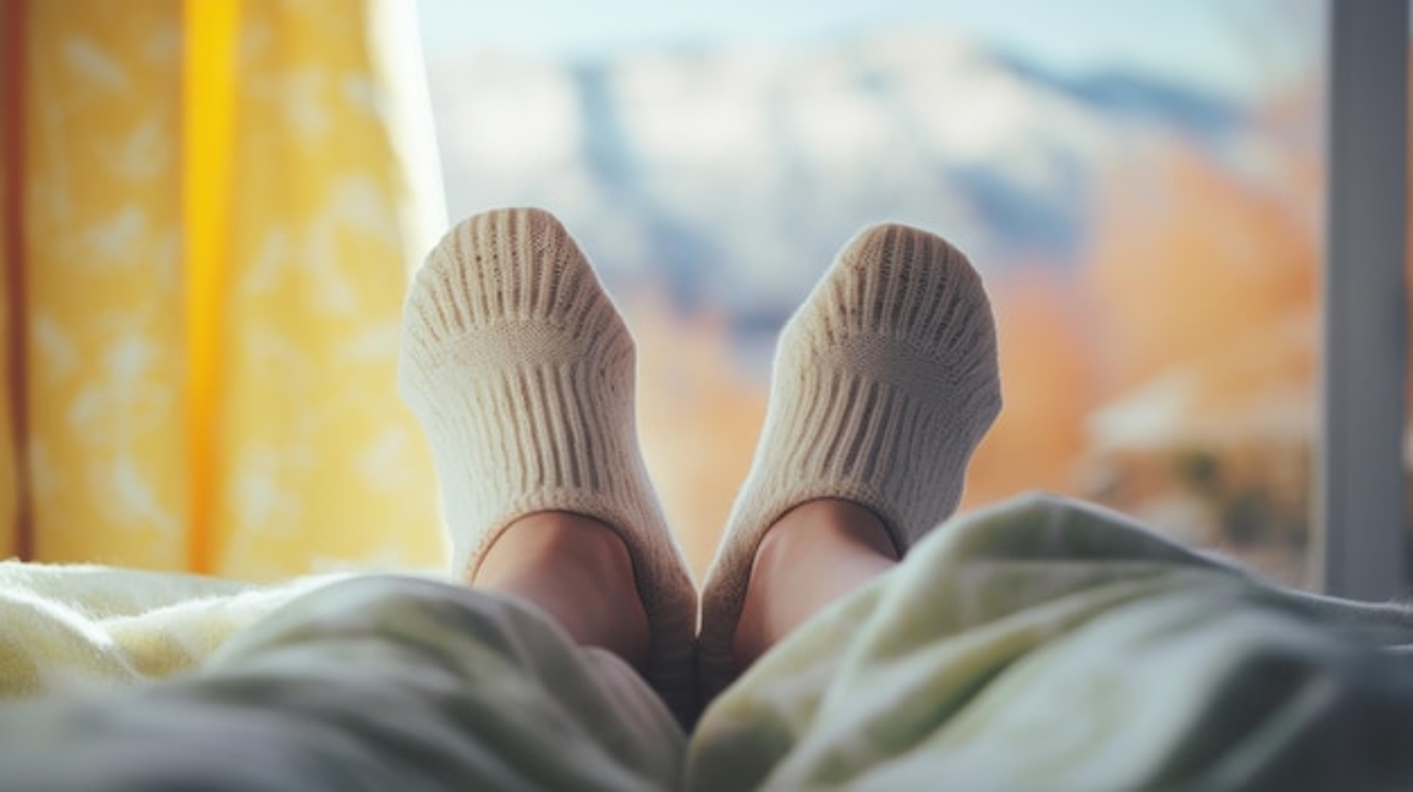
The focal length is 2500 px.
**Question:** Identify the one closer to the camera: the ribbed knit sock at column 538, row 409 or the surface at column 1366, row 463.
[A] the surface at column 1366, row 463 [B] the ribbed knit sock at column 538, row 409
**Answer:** B

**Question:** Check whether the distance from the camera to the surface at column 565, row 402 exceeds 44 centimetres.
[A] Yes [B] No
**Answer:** A

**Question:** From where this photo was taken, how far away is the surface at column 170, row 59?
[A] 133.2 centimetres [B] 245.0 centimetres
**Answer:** A

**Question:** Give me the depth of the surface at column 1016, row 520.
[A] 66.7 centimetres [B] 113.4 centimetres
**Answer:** A

